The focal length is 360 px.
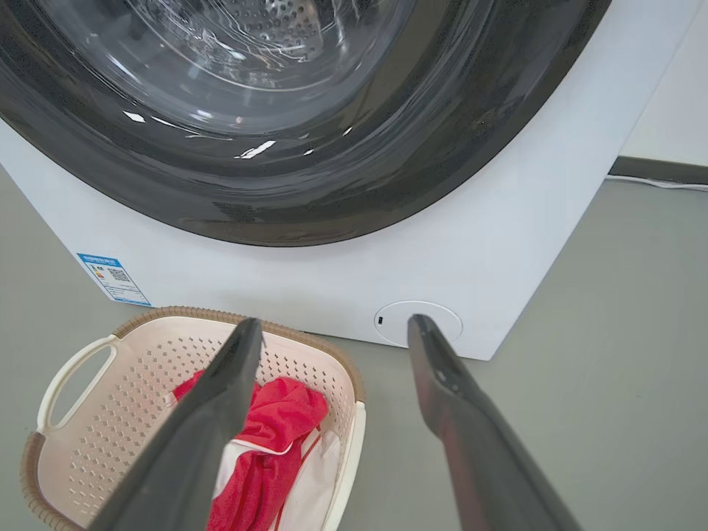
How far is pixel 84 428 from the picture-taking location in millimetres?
351

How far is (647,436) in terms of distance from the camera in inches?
17.83

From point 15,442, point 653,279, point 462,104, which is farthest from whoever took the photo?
point 653,279

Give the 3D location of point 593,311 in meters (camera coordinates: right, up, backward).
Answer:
(0.367, -0.072, -0.573)

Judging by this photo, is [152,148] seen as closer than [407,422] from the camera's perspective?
Yes

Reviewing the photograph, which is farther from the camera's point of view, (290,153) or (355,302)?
(355,302)

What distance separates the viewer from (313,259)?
399mm

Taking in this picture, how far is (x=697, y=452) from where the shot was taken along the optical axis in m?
0.44

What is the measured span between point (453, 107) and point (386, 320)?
0.29 meters

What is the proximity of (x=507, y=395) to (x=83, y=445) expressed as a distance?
0.50 meters

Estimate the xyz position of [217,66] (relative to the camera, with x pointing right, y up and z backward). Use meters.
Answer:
(-0.111, 0.162, -0.285)

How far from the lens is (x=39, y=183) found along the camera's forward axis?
1.243 ft

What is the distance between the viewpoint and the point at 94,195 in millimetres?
376

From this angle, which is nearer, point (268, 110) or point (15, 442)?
point (268, 110)

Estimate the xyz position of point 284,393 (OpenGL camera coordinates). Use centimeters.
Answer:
(-8.2, -15.2, -42.1)

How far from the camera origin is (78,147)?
30.2 centimetres

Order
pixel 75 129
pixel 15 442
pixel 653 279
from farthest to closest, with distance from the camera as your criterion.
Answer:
pixel 653 279 > pixel 15 442 > pixel 75 129

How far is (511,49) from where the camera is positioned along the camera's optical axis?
19.9cm

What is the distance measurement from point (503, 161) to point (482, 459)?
10.00 inches

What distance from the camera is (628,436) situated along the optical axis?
453 mm

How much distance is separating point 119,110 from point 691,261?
2.831ft

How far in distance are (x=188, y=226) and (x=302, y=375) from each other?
8.40 inches

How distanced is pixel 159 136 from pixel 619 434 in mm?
610
